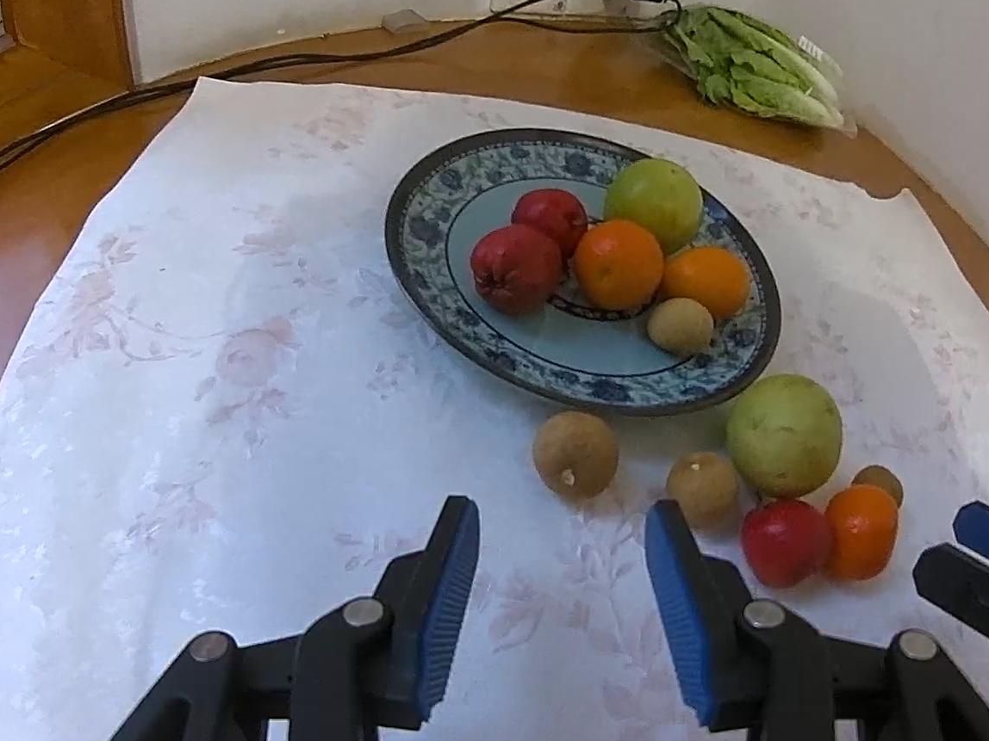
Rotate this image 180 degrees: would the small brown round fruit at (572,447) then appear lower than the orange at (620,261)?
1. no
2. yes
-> 1
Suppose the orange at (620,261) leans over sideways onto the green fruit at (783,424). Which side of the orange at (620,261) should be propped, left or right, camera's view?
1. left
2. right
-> 2
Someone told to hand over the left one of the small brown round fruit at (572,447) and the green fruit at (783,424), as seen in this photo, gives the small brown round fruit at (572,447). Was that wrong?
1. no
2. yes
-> 1
